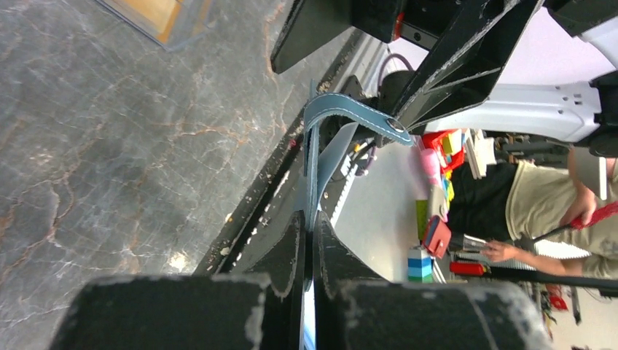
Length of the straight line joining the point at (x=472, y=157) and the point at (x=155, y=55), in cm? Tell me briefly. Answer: Close to 131.5 centimetres.
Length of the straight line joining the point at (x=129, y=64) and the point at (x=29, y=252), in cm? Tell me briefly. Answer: Close to 15.7 centimetres.
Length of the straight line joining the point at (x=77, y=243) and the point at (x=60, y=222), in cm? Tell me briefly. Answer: Close to 1.8 centimetres.
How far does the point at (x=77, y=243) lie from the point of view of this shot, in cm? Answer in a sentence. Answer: The camera is 22.3 centimetres from the point at (x=77, y=243).
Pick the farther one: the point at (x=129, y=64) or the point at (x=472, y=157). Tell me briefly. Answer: Looks like the point at (x=472, y=157).
